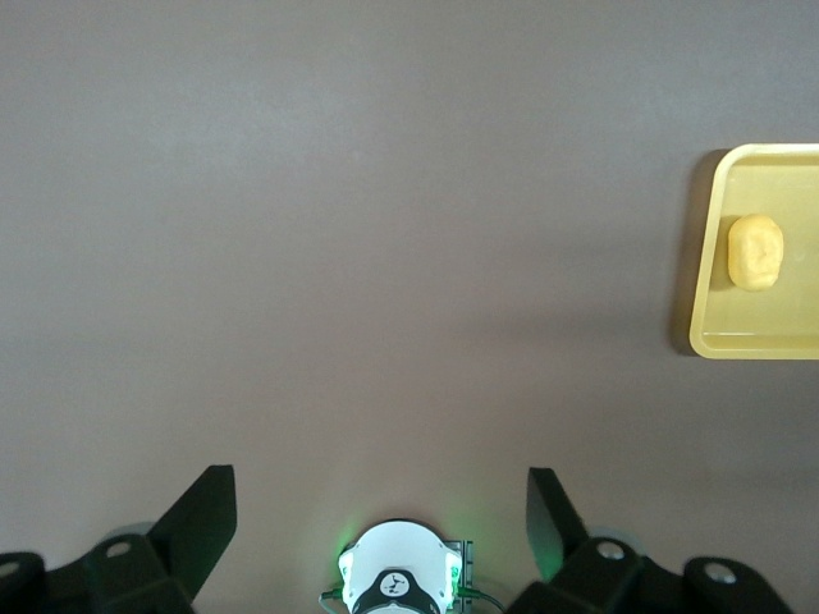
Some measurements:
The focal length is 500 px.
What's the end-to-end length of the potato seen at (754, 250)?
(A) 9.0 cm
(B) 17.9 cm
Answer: A
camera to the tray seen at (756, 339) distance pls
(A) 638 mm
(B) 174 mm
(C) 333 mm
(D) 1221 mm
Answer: A
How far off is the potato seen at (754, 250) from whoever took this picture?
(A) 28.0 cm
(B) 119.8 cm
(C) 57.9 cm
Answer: C
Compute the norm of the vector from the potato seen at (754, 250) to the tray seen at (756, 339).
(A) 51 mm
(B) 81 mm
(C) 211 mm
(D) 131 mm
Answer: D
